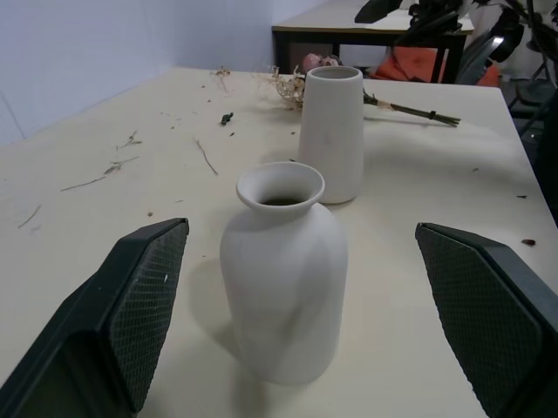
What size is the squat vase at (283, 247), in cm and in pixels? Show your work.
True size ≈ 13.8 cm
Endpoints: (283, 162), (283, 384)
Size in the image = 384 - 162 = 222 px
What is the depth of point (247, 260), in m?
0.173
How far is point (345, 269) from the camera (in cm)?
19.5
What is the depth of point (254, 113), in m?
0.610
